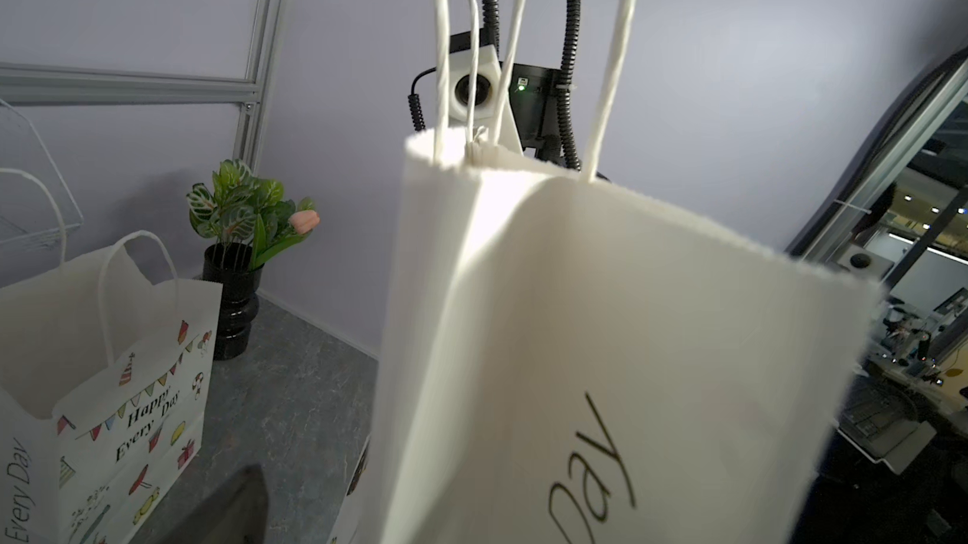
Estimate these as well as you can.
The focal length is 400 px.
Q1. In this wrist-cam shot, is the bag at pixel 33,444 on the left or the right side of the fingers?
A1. Left

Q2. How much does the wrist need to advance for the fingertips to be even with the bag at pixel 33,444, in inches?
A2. 6 in

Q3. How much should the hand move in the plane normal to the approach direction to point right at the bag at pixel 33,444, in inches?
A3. 12 in to the left, 6 in down

